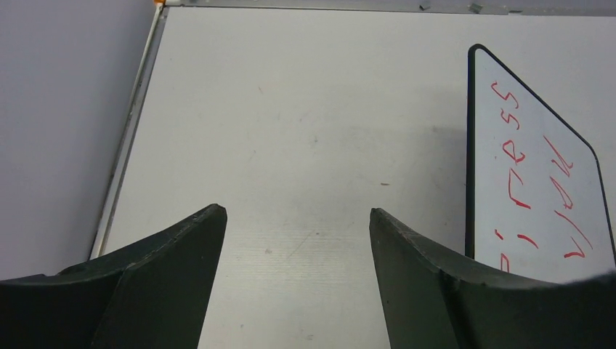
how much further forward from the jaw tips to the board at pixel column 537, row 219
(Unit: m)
0.087 meters.
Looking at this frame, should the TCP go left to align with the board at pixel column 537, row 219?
No.
